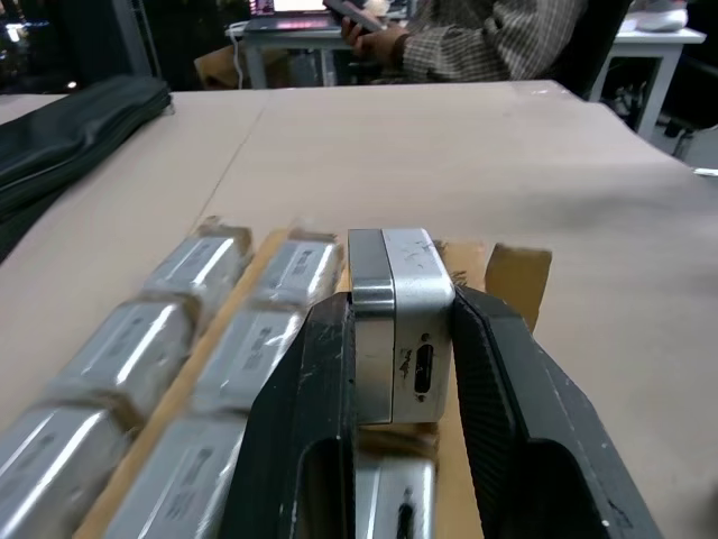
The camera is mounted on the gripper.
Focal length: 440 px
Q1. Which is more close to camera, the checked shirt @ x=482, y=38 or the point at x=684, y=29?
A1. The checked shirt @ x=482, y=38.

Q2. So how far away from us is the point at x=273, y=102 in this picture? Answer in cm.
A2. 55.2 centimetres.

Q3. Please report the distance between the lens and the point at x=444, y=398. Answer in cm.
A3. 11.0 centimetres.

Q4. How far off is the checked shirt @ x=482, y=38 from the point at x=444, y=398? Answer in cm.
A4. 89.7 centimetres.

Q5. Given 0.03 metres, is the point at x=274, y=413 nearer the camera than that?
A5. No.

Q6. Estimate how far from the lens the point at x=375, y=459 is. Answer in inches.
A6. 4.2 inches.

